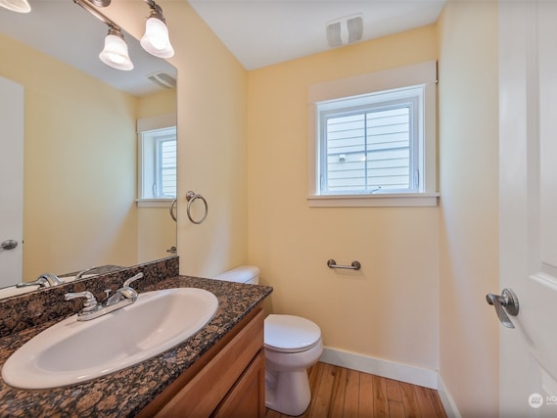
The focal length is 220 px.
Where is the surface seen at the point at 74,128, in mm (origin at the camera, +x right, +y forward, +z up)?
(-721, 808, 286)

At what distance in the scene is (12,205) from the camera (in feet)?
2.21

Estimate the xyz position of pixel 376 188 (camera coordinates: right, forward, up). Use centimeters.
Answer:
(71, 153, 15)

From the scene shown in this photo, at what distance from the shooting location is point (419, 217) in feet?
4.43

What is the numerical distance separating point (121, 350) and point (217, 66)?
163cm

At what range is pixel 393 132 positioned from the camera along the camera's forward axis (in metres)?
1.50

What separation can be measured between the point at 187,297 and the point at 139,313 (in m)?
0.16

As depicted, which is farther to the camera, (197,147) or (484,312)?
(197,147)

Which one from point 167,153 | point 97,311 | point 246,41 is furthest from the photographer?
point 246,41

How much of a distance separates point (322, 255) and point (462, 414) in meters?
1.04

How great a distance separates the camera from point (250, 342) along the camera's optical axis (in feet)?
2.68

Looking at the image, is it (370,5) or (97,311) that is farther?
(370,5)

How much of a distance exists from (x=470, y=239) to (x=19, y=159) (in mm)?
1661

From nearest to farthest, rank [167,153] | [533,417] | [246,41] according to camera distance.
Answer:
[533,417] → [167,153] → [246,41]

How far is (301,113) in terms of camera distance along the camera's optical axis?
5.40 ft

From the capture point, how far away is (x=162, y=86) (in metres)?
1.12

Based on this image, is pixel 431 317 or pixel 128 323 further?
pixel 431 317

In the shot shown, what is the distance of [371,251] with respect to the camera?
1460mm

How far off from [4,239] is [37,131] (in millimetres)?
336

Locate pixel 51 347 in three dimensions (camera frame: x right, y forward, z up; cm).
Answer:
(-55, 56, -34)

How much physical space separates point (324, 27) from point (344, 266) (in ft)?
5.17

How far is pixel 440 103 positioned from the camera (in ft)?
4.14

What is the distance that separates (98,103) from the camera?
89cm
